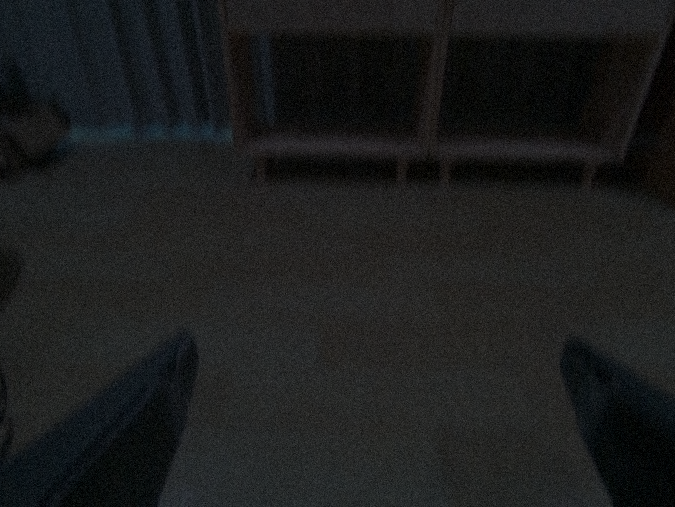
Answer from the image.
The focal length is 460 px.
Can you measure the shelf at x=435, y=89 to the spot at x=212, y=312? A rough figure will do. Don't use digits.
Ninety-two centimetres
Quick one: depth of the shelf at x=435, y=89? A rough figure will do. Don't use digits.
One hundred thirty-five centimetres
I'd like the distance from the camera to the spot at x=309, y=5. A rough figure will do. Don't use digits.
One hundred twenty-two centimetres
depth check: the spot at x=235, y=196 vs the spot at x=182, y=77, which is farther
The spot at x=182, y=77
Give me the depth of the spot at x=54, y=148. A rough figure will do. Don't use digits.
One hundred seventy-four centimetres
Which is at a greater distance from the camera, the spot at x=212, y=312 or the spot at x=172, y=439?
The spot at x=212, y=312
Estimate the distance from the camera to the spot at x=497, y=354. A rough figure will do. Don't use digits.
Eighty-three centimetres
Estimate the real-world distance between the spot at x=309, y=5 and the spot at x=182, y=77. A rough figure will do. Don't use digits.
Seventy-six centimetres
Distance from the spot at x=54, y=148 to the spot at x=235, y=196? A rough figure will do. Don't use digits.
Eighty-eight centimetres
